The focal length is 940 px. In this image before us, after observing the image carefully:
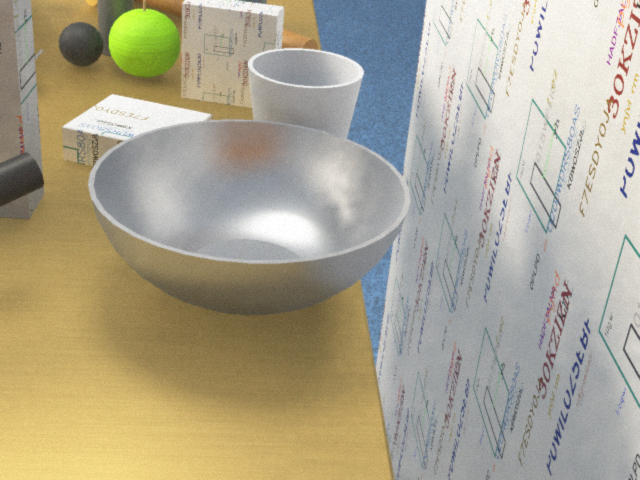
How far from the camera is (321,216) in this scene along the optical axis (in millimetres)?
609

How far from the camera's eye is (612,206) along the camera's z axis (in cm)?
55.3

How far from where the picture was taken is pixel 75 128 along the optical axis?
0.677m

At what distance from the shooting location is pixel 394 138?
2691mm

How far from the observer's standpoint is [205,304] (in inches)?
19.66

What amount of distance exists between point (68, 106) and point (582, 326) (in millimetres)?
452

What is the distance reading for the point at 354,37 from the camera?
3.498 m

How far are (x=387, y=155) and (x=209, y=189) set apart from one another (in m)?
1.993

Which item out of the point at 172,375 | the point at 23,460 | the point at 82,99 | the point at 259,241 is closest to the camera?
the point at 23,460

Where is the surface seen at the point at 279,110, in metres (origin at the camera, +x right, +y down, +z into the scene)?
(-0.027, -0.088, 0.635)

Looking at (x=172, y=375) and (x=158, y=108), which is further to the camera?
(x=158, y=108)

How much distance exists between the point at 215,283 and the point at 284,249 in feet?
0.417

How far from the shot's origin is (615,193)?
21.63 inches

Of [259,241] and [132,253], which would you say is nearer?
[132,253]

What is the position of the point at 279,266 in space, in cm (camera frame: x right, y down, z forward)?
(-2.0, 1.3, 46.7)

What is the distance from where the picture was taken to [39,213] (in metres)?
0.620

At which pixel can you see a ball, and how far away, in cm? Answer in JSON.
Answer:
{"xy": [81, 44], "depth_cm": 84.1}

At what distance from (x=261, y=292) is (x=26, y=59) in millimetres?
226
